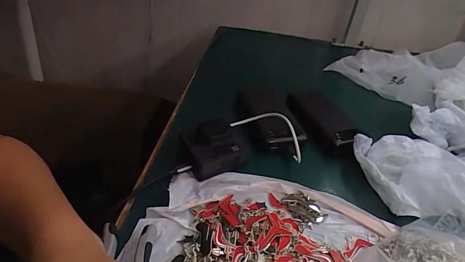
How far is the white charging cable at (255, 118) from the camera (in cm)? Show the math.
Edge pixels: (230, 123), (300, 161)
Physical size ≈ 11.4 cm
Size in the image = √((300 − 230)² + (161 − 123)²) = 80 px
Focal length ≈ 320 px
Depth = focal length × physical size / size in the image = 320 × 11.4 / 80 = 45.6 cm
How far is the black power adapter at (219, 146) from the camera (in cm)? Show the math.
Edge pixels: (186, 160), (245, 141)
Physical size ≈ 8.3 cm
Size in the image = √((245 − 186)² + (160 − 141)²) = 62 px
Depth = focal length × physical size / size in the image = 320 × 8.3 / 62 = 42.8 cm
